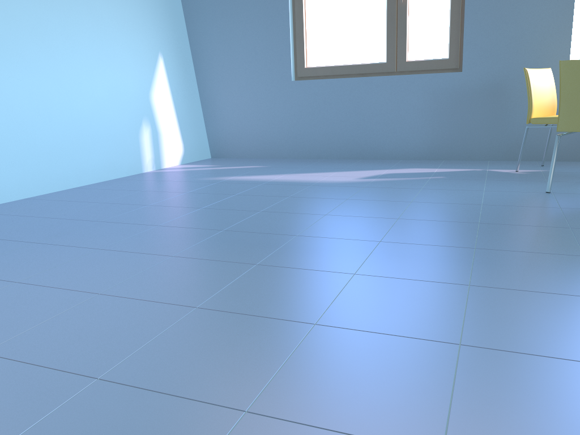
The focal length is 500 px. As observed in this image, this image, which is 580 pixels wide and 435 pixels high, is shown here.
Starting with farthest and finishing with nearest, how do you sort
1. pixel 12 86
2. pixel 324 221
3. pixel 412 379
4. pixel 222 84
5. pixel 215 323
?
pixel 222 84, pixel 12 86, pixel 324 221, pixel 215 323, pixel 412 379

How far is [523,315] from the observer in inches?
50.8

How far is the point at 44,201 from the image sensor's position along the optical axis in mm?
3108

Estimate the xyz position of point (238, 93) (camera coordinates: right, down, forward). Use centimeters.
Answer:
(-49, -119, 482)

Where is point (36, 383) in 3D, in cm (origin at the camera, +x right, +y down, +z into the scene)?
(-53, 35, 106)

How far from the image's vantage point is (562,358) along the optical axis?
1078 millimetres

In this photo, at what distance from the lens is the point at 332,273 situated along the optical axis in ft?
5.41

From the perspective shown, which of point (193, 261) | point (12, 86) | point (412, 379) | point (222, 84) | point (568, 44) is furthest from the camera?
point (222, 84)

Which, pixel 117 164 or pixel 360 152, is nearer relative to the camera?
pixel 117 164

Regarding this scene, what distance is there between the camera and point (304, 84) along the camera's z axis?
4548 mm

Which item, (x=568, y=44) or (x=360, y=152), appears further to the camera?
(x=360, y=152)

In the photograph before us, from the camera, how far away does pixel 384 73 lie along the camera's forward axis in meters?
4.33

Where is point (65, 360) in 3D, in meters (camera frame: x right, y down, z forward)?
(-0.51, 0.33, 1.15)

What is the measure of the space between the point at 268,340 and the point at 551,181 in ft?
7.20

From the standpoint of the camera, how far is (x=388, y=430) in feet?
2.85

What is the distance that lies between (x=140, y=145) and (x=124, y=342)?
3.18 m

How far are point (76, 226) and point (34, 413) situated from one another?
5.27ft

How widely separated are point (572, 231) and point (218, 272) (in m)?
1.42

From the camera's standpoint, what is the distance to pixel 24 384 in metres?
1.06

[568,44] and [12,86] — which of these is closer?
[12,86]

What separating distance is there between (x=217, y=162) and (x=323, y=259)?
311 cm

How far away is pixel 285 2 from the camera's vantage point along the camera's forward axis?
14.6 ft

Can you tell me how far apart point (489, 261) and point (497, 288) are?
0.81 ft
